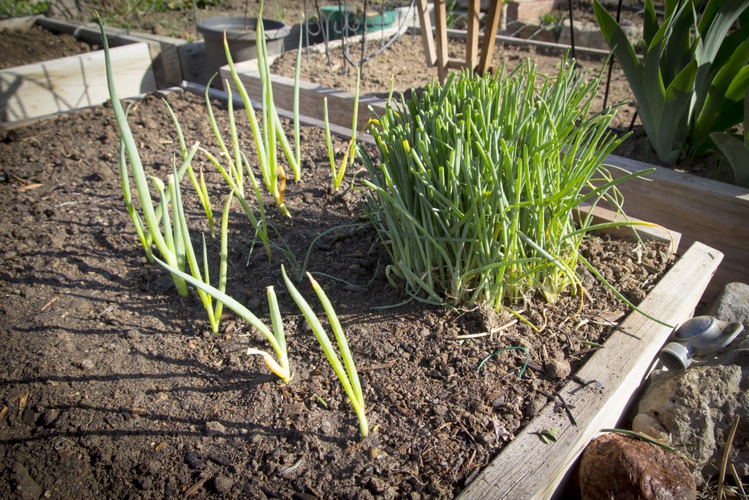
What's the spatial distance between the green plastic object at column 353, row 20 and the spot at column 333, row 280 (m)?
about 2.31 metres
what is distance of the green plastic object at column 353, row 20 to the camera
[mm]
about 3780 millimetres
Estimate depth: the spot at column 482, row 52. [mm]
about 2594 millimetres
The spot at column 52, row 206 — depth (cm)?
about 214 centimetres
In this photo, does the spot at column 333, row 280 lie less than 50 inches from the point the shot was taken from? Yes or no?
no
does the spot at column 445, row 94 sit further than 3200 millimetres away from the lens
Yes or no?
no
